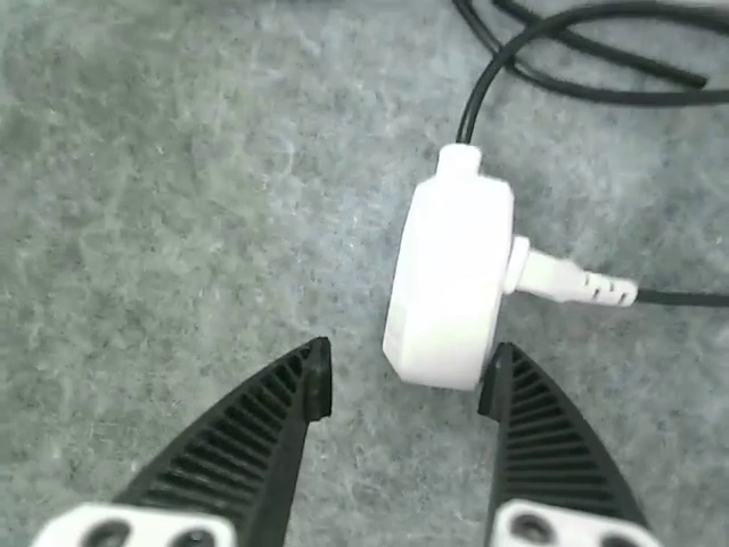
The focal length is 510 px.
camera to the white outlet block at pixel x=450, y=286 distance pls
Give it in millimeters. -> 119 mm
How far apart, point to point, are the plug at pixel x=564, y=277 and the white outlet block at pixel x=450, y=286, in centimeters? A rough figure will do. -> 3 cm
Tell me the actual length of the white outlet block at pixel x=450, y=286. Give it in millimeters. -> 60 mm
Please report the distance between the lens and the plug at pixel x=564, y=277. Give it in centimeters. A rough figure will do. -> 13 cm
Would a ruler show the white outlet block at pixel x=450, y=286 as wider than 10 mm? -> yes
